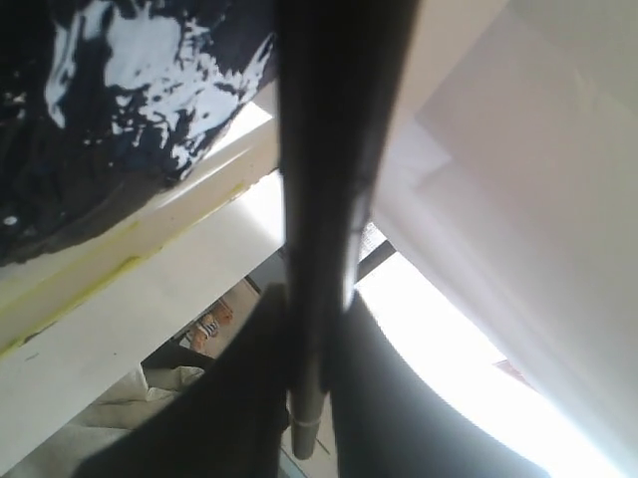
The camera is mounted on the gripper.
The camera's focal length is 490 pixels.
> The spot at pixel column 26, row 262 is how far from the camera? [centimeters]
14.7 centimeters
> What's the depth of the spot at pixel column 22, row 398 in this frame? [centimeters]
25.4 centimeters
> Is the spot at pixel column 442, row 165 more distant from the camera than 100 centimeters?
no
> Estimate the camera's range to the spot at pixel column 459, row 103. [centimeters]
57.7 centimeters
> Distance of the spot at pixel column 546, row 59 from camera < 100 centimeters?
yes
